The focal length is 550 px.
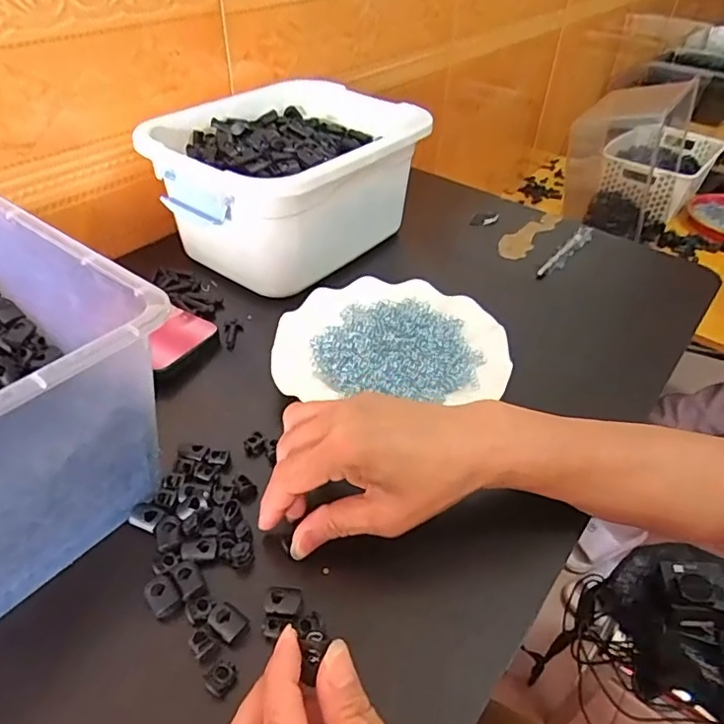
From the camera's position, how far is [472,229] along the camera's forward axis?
2.107 ft

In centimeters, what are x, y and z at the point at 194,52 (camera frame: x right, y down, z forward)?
(-16.0, -29.6, 55.0)

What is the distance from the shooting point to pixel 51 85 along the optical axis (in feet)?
1.517

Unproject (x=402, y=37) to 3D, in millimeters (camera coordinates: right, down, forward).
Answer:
(55, -430, 759)

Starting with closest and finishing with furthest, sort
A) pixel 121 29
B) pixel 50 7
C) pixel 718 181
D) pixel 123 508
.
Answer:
pixel 123 508
pixel 50 7
pixel 121 29
pixel 718 181

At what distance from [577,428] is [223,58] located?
50.2 centimetres

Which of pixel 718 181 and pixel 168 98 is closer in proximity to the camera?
pixel 168 98

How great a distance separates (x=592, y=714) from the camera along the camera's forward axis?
86.4 cm

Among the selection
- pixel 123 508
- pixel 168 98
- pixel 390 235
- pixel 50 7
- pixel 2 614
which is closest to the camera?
pixel 2 614

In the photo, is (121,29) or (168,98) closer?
(121,29)

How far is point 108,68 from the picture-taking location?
0.492m

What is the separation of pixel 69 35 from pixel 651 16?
1939 millimetres

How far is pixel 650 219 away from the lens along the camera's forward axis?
3.740ft

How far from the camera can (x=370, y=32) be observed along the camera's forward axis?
710 millimetres

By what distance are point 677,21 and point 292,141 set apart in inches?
78.30

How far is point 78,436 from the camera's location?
27.6 cm

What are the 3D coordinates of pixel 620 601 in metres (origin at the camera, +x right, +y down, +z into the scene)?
(0.350, 0.324, 0.724)

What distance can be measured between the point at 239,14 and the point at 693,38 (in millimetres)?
1699

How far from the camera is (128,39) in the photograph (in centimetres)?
49.6

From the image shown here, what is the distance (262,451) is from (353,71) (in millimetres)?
555

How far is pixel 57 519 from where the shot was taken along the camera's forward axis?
291 mm

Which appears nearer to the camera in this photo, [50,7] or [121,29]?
[50,7]
